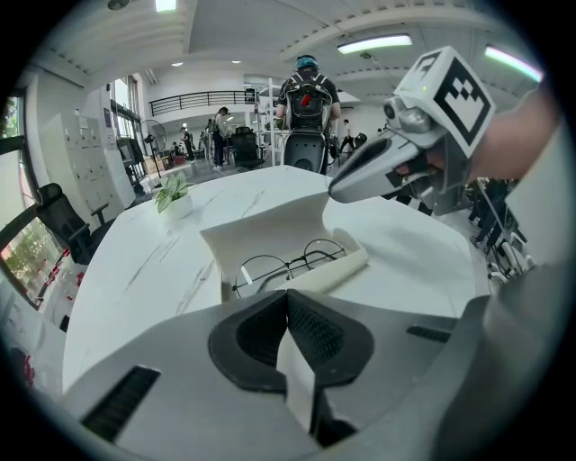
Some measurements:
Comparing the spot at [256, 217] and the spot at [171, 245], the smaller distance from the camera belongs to the spot at [256, 217].
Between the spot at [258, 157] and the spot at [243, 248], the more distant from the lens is the spot at [258, 157].
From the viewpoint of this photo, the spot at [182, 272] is 0.141 m away.
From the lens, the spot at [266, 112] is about 2.190 m away.
